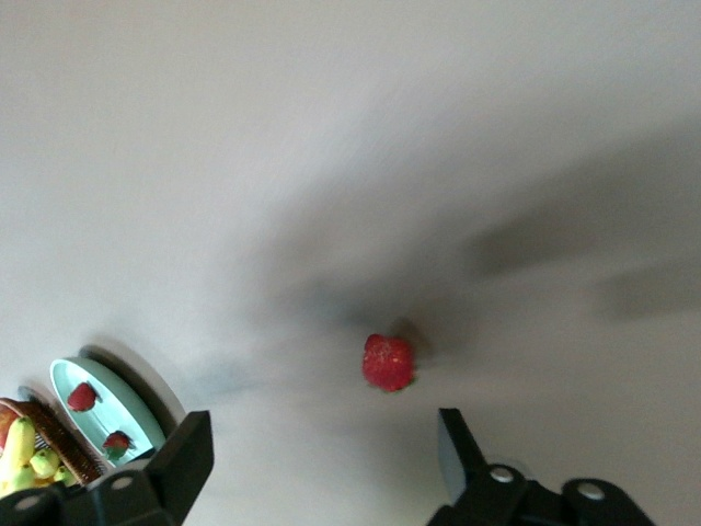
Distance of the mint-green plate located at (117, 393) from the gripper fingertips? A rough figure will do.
41 cm
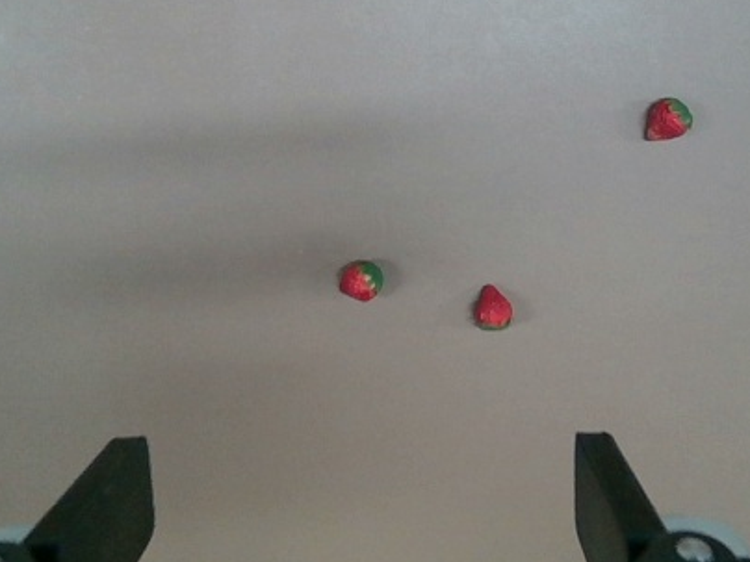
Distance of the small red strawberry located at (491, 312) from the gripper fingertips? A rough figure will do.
43 cm
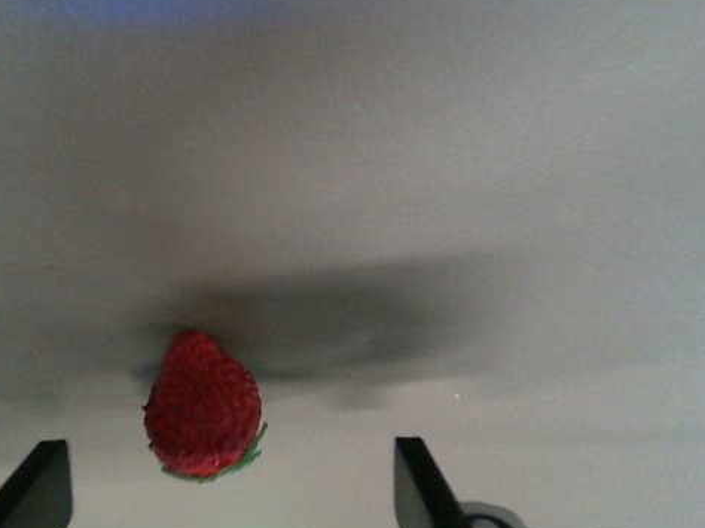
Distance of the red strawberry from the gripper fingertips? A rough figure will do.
3 cm
